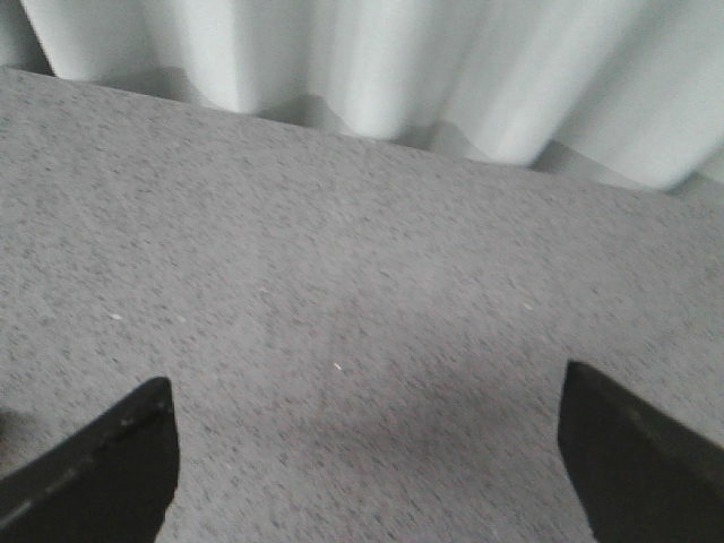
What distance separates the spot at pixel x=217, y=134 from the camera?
About 47.8cm.
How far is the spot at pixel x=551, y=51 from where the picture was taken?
About 40.3cm.
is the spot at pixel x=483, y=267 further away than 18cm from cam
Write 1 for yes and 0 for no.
1
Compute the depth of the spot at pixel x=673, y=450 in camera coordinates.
About 7.9cm.
